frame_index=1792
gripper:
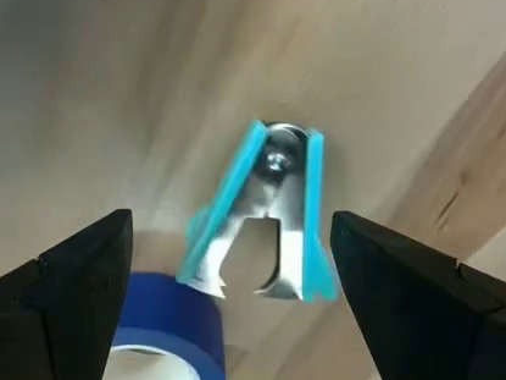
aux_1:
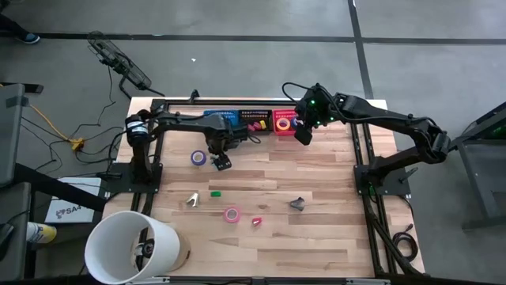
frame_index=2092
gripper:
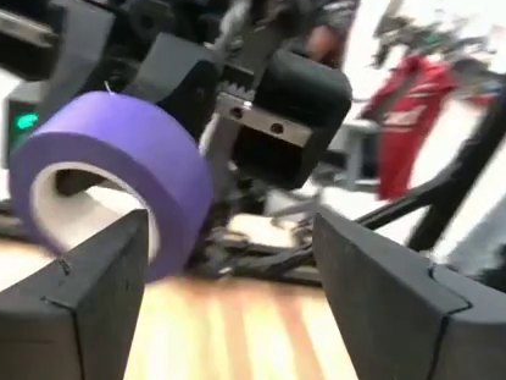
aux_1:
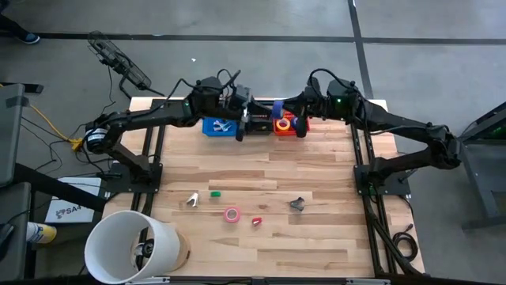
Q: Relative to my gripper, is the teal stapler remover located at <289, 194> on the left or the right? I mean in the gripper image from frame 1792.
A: Hmm, right.
